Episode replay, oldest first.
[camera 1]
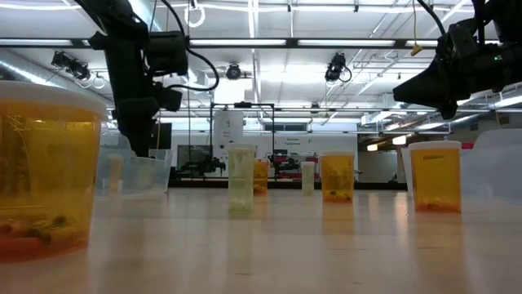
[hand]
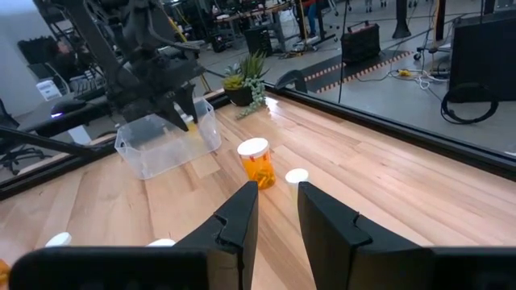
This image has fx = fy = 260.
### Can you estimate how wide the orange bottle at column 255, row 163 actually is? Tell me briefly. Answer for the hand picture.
In reality, the orange bottle at column 255, row 163 is 40 millimetres wide.

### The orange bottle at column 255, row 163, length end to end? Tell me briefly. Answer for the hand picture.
The overall length of the orange bottle at column 255, row 163 works out to 79 millimetres.

